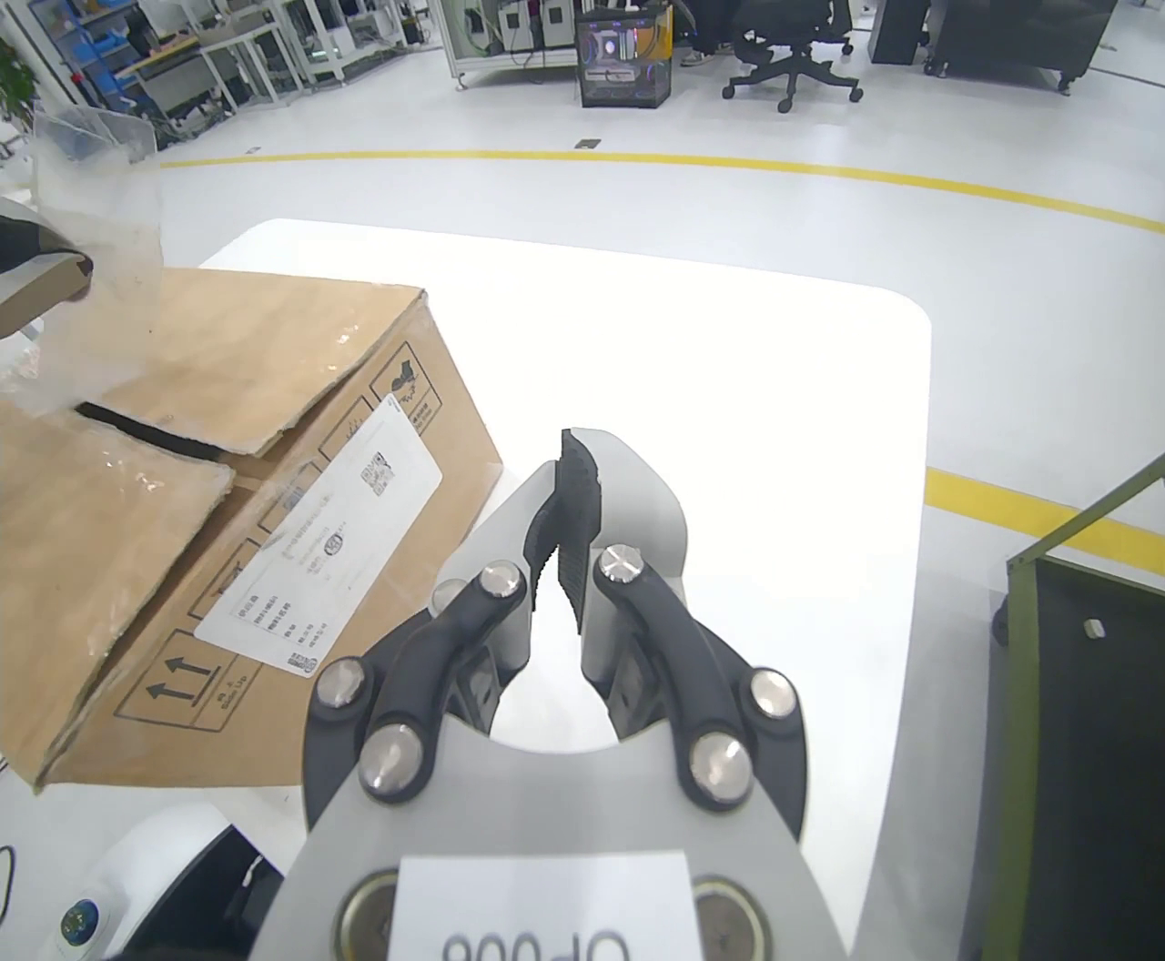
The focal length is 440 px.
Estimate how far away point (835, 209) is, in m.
1.515
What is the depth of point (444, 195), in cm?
205.8
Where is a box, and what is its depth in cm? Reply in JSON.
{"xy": [123, 539], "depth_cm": 16.0}
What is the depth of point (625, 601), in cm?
8.1
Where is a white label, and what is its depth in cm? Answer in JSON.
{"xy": [288, 605], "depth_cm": 18.9}
